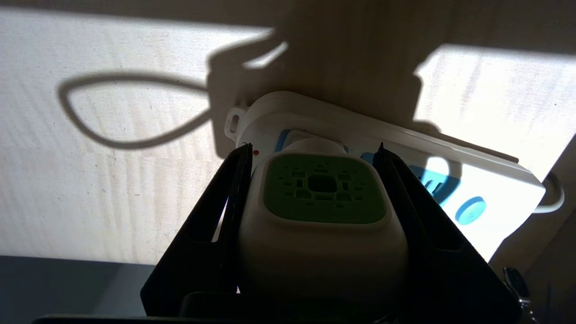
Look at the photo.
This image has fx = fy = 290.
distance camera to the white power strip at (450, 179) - 0.168 m.
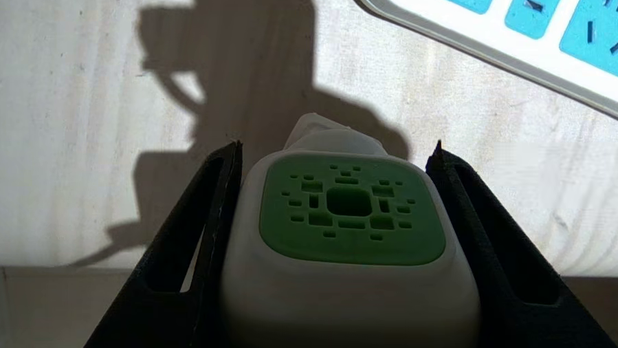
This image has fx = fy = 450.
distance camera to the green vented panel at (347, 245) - 0.081 m.
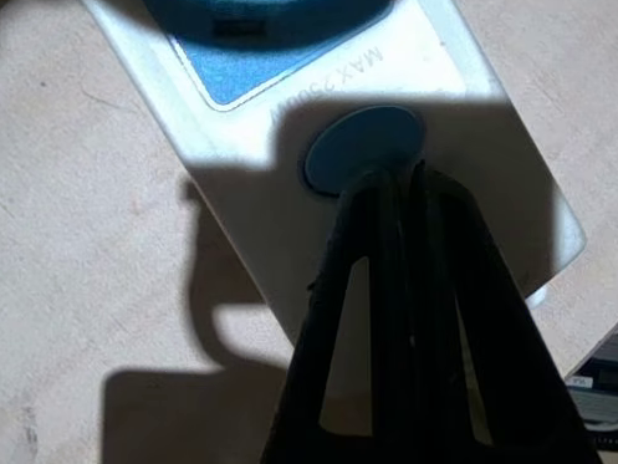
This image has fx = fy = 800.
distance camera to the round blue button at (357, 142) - 0.128 m.
